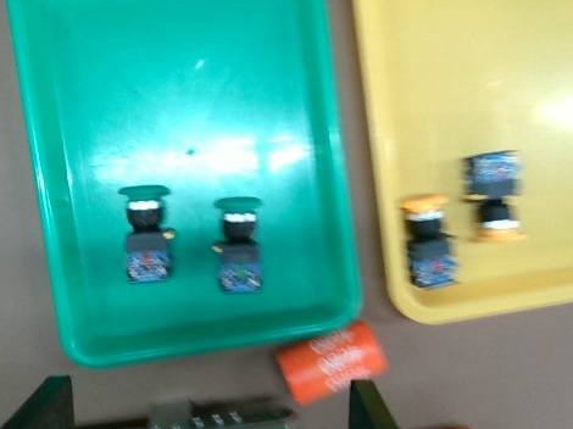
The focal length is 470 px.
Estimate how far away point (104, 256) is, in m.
0.41
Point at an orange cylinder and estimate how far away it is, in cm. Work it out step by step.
Location: (332, 360)
Endpoints: (285, 380), (379, 343)
Apparent span = sqrt((379 - 285)**2 + (380 - 343)**2) = 101 px
Real span ~ 8.4 cm
Distance = focal length * real span / apparent span = 470 * 8.4 / 101 = 39.1 cm
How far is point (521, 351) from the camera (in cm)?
44.3
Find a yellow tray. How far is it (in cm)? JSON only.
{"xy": [390, 72], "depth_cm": 41.4}
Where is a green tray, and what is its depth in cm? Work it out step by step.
Location: (50, 145)
Endpoints: (32, 166), (339, 122)
Apparent span = sqrt((339 - 32)**2 + (166 - 122)**2) = 310 px
Real span ~ 25.1 cm
Distance = focal length * real span / apparent span = 470 * 25.1 / 310 = 38.1 cm
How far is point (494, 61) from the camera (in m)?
0.42
